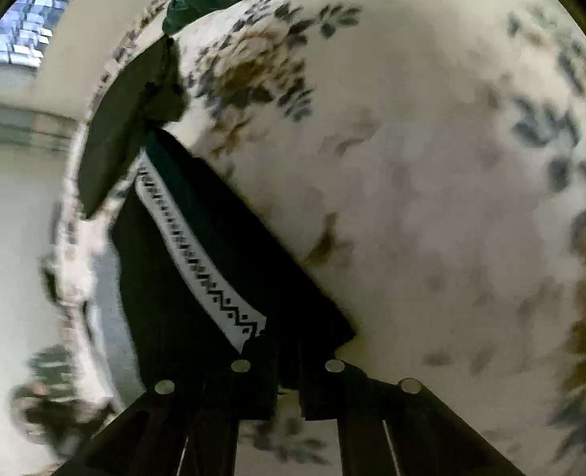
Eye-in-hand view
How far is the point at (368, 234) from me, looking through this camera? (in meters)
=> 0.136m
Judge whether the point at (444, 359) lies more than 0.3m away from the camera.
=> no
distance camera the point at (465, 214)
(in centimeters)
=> 11.1cm
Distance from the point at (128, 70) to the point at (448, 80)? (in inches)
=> 18.9in
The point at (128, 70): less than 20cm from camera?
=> no
